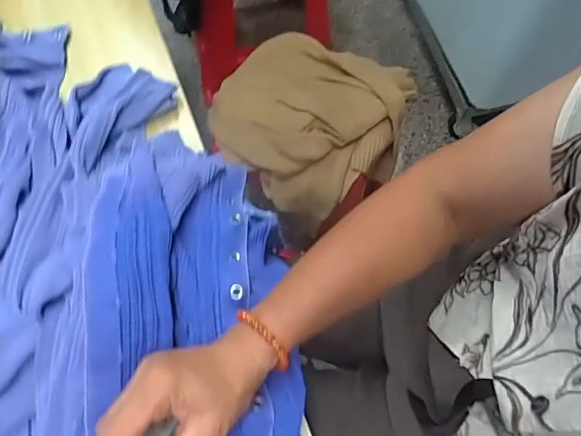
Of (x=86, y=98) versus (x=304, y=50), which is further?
(x=304, y=50)

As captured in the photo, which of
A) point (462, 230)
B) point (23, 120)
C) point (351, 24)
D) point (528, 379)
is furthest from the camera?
point (351, 24)

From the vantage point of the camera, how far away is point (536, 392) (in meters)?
0.31

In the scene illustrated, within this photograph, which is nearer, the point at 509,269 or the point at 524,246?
the point at 524,246

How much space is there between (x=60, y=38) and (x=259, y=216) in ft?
1.14

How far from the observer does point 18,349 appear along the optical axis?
349 mm

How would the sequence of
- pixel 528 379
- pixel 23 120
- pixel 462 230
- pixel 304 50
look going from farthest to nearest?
pixel 304 50 → pixel 23 120 → pixel 462 230 → pixel 528 379

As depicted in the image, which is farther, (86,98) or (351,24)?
(351,24)

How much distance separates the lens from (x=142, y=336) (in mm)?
344

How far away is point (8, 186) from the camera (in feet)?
1.37

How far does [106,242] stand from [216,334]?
11.9cm

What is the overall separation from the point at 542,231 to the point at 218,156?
299 mm

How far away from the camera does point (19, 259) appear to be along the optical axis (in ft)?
1.28

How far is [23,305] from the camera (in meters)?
0.37

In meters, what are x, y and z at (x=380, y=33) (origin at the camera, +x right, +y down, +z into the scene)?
(0.278, -0.572, 1.431)

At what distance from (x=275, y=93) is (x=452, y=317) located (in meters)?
0.48

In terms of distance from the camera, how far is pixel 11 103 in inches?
18.20

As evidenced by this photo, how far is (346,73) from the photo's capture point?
0.80m

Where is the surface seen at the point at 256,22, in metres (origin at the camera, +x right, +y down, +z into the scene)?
(-0.104, -0.598, 1.386)

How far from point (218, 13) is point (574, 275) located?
106.0cm

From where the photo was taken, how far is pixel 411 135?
1.30 m

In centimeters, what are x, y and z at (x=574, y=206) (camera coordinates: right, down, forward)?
(17.7, -0.7, 29.5)

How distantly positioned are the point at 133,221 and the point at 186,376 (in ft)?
0.47
